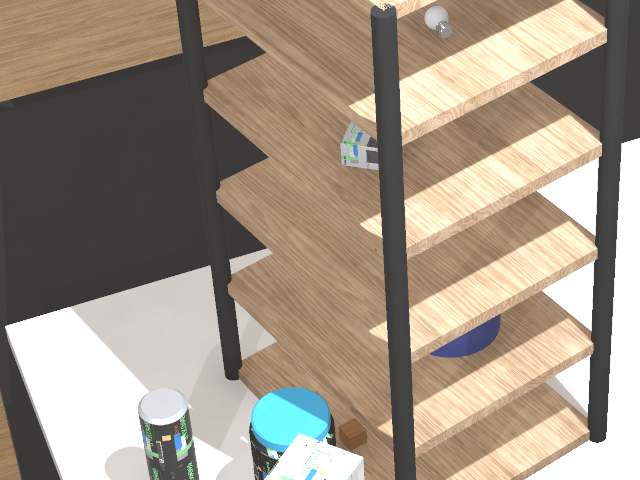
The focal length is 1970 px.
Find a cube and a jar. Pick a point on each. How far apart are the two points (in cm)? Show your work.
Cube: at (352, 434), depth ≈ 215.3 cm
Jar: at (286, 424), depth ≈ 201.8 cm
Offset in the image plane ≈ 7.4 cm
Depth offset = 215.3 − 201.8 = 13.5 cm
Distance = √(offset in the image plane² + depth offset²) = √(7.4² + 13.5²) = 15.4 cm
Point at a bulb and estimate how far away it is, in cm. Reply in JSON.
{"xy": [438, 20], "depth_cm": 180.7}
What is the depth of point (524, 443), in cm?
215.7
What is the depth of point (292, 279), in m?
2.18
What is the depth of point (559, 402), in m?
2.20
